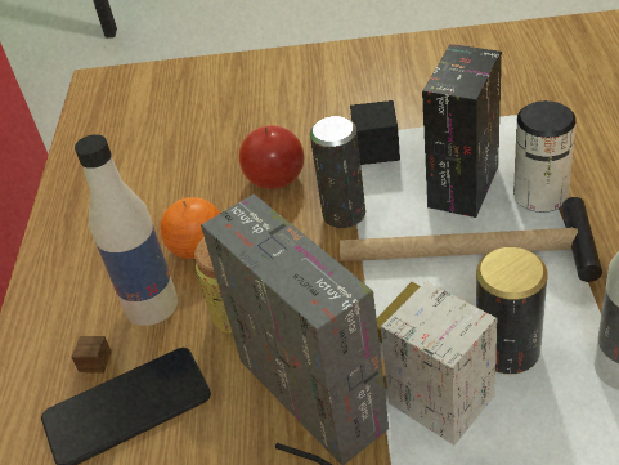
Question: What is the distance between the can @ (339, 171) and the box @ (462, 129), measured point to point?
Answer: About 146mm.

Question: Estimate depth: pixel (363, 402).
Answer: Close to 778mm.

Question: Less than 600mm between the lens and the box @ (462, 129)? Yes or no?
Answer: No.

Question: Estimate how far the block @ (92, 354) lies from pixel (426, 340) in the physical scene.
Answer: That's roughly 365mm.

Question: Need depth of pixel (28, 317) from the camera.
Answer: Its depth is about 1005mm.

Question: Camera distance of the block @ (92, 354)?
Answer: Its depth is about 917mm.

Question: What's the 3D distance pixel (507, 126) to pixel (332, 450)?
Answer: It comes to 535mm.

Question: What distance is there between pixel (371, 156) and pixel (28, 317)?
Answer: My estimate is 452mm.

